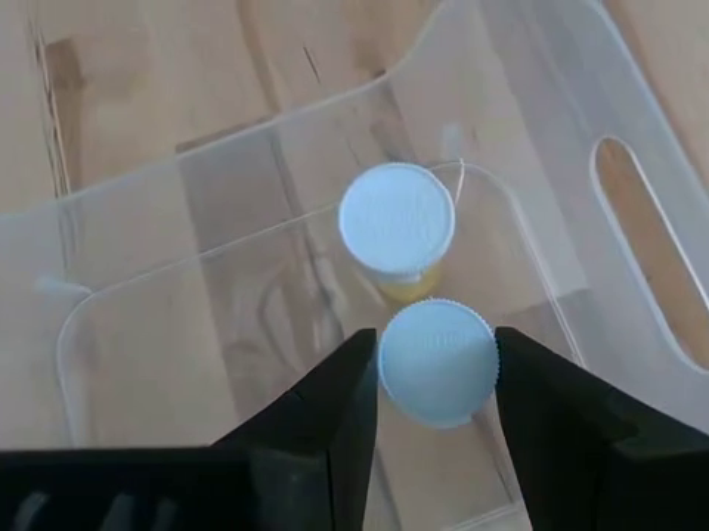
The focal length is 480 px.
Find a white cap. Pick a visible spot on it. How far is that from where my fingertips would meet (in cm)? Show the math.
Where the fingertips would meet: pixel (442, 346), depth ≈ 10.9 cm
White cap: pixel (437, 351), depth ≈ 10.1 cm
Forward = object depth − fingertip depth = 10.1 − 10.9 = -0.8 cm
Right of the fingertips ≈ -0.2 cm
Down from the fingertips ≈ 0.0 cm
Total distance = √(forward² + right² + down²) = √((-0.8)² + (-0.2)² + 0.0²) = 0.8 cm
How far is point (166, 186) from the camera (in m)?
0.185
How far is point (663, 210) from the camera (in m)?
0.172
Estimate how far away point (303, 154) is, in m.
0.184
